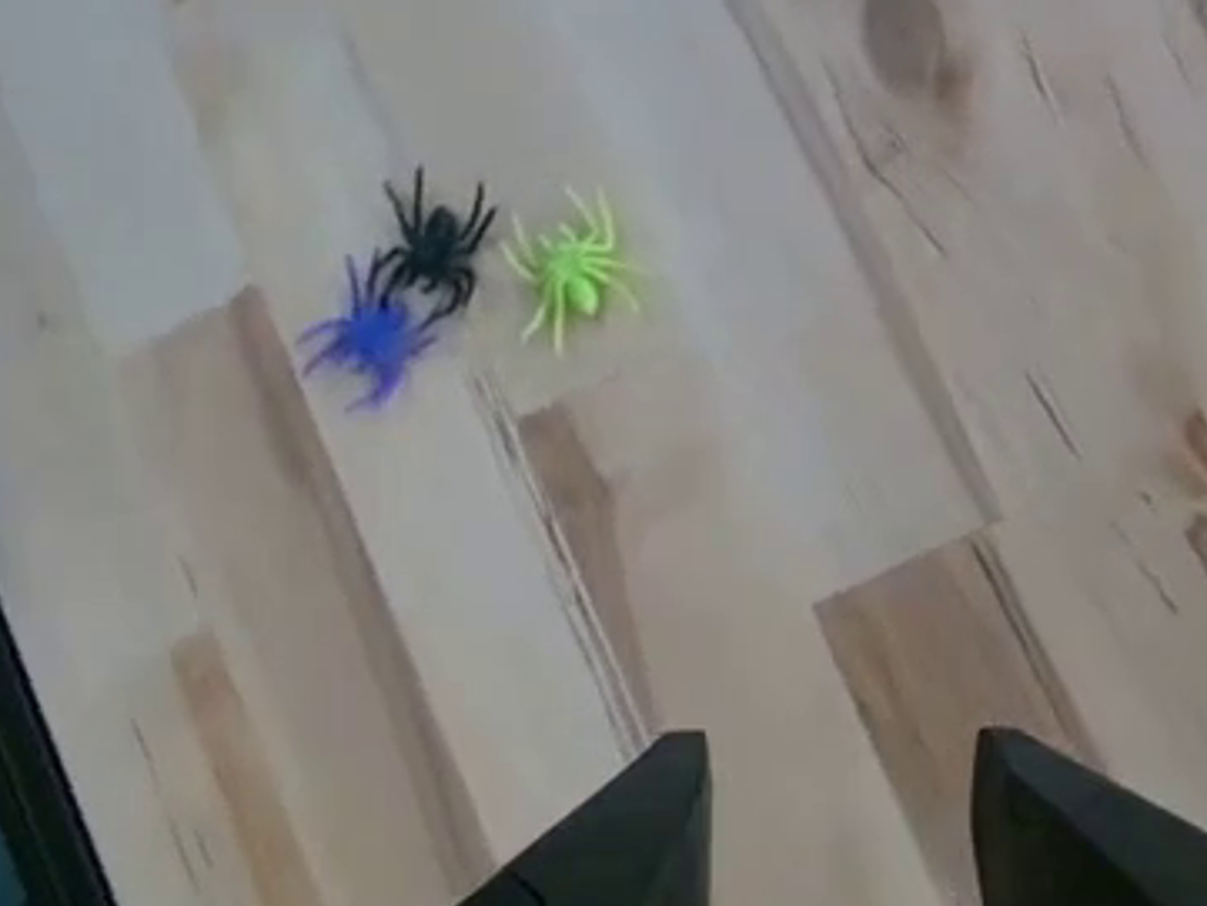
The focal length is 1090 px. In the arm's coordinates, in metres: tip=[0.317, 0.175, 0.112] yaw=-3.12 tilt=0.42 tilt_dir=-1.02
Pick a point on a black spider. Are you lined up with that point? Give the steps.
Black spider: pixel (439, 239)
Where the gripper would land: (932, 679)
Error right in the picture ≈ -0.109 m
Error up in the picture ≈ 0.098 m
Picture right, in the arm's axes = (cos(yaw), sin(yaw)) = (cos(-3.12), sin(-3.12)) = (-1.000, -0.022)
Picture up, in the arm's axes = (-sin(yaw), cos(yaw)) = (0.022, -1.000)
Move = error right × picture right + error up × picture up = -0.109 × (-1.000, -0.022) + 0.098 × (0.022, -1.000) = (0.111, -0.096) m
Target = tip + move = (0.317, 0.175) + (0.111, -0.096) = (0.428, 0.079) m
Length of the move = √(0.111² + (-0.096)²) = 0.147 m
Lined up (within 0.02 m)? 0.147 ≥ 0.02, so no
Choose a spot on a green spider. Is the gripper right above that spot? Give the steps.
Green spider: pixel (573, 269)
Where the gripper would land: (932, 679)
Error right in the picture ≈ -0.077 m
Error up in the picture ≈ 0.089 m
Picture right, in the arm's axes = (cos(yaw), sin(yaw)) = (cos(-3.12), sin(-3.12)) = (-1.000, -0.022)
Picture up, in the arm's axes = (-sin(yaw), cos(yaw)) = (0.022, -1.000)
Move = error right × picture right + error up × picture up = -0.077 × (-1.000, -0.022) + 0.089 × (0.022, -1.000) = (0.079, -0.087) m
Target = tip + move = (0.317, 0.175) + (0.079, -0.087) = (0.396, 0.088) m
Length of the move = √(0.079² + (-0.087)²) = 0.118 m
Lined up (within 0.02 m)? 0.118 ≥ 0.02, so no
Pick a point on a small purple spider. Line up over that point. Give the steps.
Small purple spider: pixel (372, 339)
Where the gripper would land: (932, 679)
Error right in the picture ≈ -0.125 m
Error up in the picture ≈ 0.076 m
Picture right, in the arm's axes = (cos(yaw), sin(yaw)) = (cos(-3.12), sin(-3.12)) = (-1.000, -0.022)
Picture up, in the arm's axes = (-sin(yaw), cos(yaw)) = (0.022, -1.000)
Move = error right × picture right + error up × picture up = -0.125 × (-1.000, -0.022) + 0.076 × (0.022, -1.000) = (0.127, -0.073) m
Target = tip + move = (0.317, 0.175) + (0.127, -0.073) = (0.444, 0.102) m
Length of the move = √(0.127² + (-0.073)²) = 0.146 m
Lined up before the move (within 0.02 m)? 0.146 ≥ 0.02, so no
